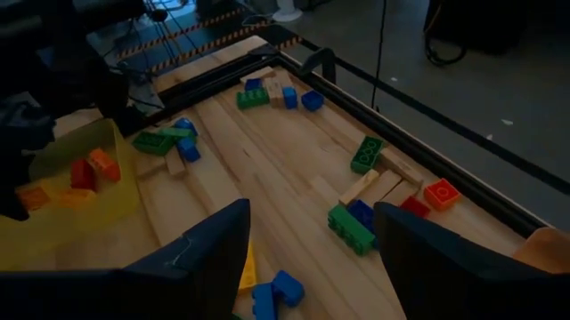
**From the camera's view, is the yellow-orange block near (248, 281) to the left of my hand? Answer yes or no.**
Yes.

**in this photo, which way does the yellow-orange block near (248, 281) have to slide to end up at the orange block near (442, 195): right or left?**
right

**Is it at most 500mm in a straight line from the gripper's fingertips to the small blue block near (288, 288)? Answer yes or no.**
Yes.

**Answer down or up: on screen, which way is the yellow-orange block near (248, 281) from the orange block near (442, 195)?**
down

